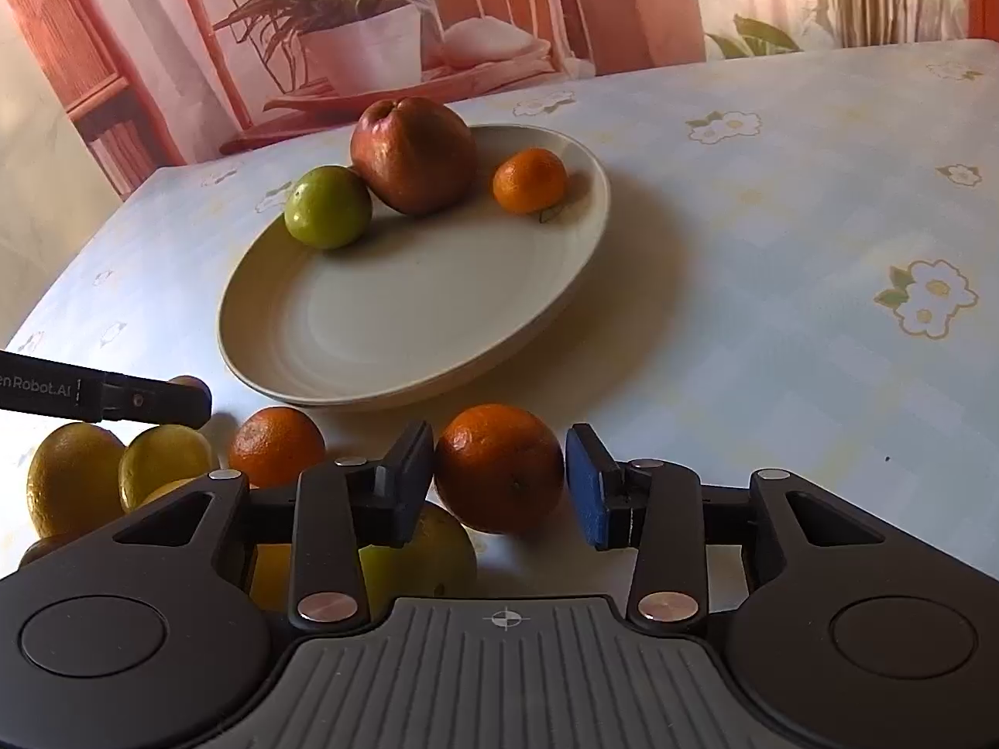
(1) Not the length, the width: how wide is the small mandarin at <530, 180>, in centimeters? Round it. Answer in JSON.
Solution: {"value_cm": 4}
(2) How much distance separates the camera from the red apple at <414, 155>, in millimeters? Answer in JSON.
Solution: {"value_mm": 287}
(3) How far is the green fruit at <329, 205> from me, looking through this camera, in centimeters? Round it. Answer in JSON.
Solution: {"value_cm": 29}
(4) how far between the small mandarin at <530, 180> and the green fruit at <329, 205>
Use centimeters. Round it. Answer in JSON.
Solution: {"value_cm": 11}
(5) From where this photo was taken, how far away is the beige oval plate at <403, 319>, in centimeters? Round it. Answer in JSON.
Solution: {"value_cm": 26}
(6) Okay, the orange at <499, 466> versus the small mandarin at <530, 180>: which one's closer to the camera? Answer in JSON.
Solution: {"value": "orange"}
